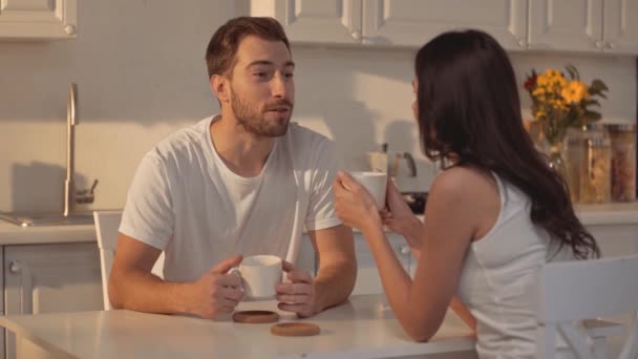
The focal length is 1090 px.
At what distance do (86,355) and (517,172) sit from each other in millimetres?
804

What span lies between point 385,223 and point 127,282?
22.4 inches

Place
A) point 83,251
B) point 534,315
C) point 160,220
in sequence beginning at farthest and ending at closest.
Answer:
point 83,251 → point 160,220 → point 534,315

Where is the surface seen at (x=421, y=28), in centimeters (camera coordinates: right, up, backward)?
(37, 55, -399)

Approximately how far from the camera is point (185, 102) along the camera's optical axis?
3994 millimetres

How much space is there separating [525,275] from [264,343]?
466 millimetres

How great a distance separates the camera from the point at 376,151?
4.30 m

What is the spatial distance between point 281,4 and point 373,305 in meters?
1.69

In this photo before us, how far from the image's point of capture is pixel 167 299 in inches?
86.4

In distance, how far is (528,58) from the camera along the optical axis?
4547 mm

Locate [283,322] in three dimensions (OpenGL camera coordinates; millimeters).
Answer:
(-67, -274, -2088)

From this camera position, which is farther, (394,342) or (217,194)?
(217,194)

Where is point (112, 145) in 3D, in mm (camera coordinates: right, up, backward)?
(-737, 122, -3902)

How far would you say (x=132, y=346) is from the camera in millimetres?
1855

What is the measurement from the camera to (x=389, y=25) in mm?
3943

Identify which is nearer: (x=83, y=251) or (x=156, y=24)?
(x=83, y=251)

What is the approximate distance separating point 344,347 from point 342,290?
524 millimetres

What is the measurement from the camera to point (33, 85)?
12.4 ft

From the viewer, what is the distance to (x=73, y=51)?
151 inches

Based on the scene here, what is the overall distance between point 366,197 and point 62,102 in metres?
2.02

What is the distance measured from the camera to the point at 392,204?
7.39 ft

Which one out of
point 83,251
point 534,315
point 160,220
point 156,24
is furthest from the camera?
point 156,24
